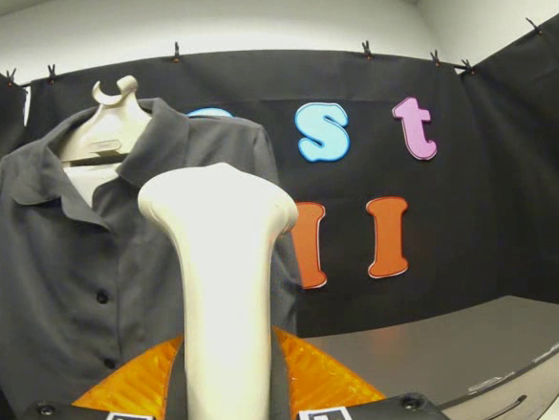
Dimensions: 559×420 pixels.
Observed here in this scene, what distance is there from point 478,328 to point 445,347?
0.353 ft

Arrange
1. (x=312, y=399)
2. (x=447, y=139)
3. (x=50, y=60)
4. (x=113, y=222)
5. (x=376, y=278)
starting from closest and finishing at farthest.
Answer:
(x=312, y=399), (x=113, y=222), (x=376, y=278), (x=447, y=139), (x=50, y=60)

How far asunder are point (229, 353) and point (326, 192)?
0.97 meters

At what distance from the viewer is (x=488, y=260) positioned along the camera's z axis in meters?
1.11

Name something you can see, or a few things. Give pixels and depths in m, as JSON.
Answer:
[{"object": "grey cabinet", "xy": [470, 356], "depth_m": 0.366}, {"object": "dark grey button-up shirt", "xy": [69, 270], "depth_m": 0.307}, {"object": "cream plastic garment steamer", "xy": [226, 308], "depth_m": 0.116}]

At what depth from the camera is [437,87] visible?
1215 mm

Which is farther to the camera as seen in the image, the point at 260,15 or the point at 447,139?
the point at 260,15

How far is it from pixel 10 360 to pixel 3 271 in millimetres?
144

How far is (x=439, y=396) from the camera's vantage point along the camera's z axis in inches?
10.97

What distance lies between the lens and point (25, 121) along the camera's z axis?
1017mm

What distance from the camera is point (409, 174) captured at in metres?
1.12

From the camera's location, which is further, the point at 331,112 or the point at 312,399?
the point at 331,112

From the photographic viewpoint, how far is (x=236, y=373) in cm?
9.8

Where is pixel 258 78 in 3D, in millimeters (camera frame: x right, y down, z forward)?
(-64, -570, 1095)

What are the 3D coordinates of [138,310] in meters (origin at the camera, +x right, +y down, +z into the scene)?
(-0.155, 0.132, 0.310)

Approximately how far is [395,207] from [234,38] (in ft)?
5.31

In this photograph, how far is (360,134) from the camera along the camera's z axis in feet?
3.63

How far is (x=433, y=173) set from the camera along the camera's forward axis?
3.719ft
